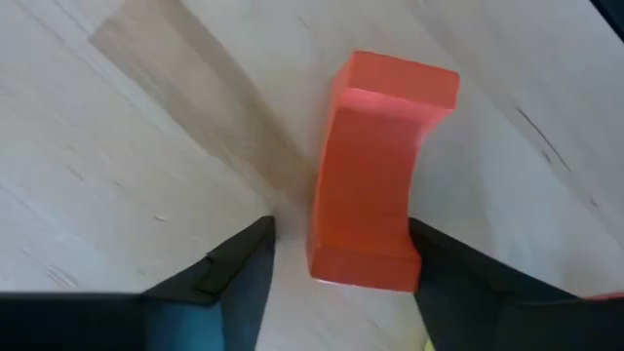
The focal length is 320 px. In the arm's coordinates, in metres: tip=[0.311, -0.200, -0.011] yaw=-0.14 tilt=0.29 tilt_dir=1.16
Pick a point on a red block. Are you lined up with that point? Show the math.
Red block: pixel (375, 175)
Spot straight below the gripper: (343, 233)
Error right in the picture ≈ 0.007 m
Error up in the picture ≈ 0.021 m
Picture right, in the arm's axes = (cos(yaw), sin(yaw)) = (cos(-0.14), sin(-0.14)) = (0.990, -0.140)
Picture up, in the arm's axes = (-sin(yaw), cos(yaw)) = (0.140, 0.990)
Move = error right × picture right + error up × picture up = 0.007 × (0.990, -0.140) + 0.021 × (0.140, 0.990) = (0.010, 0.020) m
New position = tip + move = (0.311, -0.200) + (0.010, 0.020) = (0.321, -0.180) m
Distance to move = √(0.010² + 0.020²) = 0.022 m
Lined up (within 0.02 m)? 0.022 ≥ 0.02, so no
